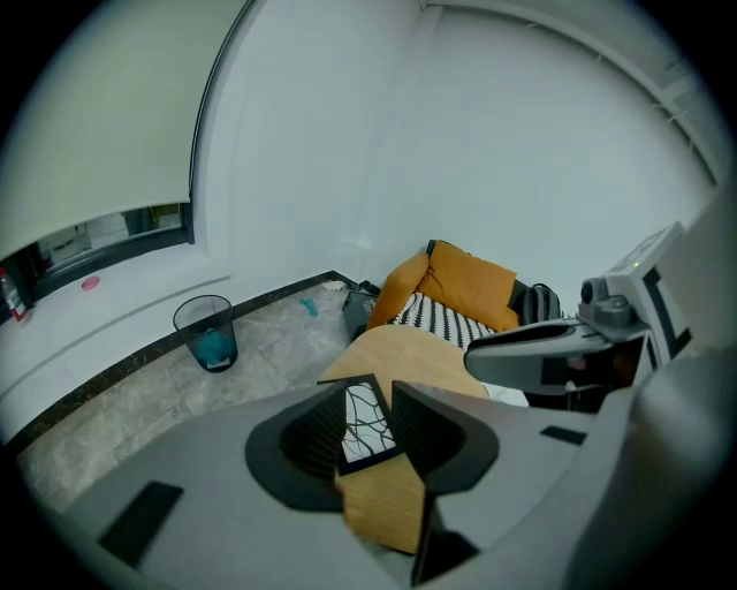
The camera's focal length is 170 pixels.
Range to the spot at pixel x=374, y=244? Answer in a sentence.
From where the picture was taken, the spot at pixel x=374, y=244 is about 132 cm away.

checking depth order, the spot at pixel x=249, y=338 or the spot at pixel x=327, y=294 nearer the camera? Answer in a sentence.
Of the spot at pixel x=327, y=294 and the spot at pixel x=249, y=338, the one nearer the lens is the spot at pixel x=249, y=338.

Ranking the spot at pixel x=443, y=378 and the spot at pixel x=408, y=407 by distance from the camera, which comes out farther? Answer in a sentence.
Between the spot at pixel x=443, y=378 and the spot at pixel x=408, y=407, the more distant from the lens is the spot at pixel x=443, y=378.

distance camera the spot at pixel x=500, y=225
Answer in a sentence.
Measured from the camera, the spot at pixel x=500, y=225 is 89 cm away.

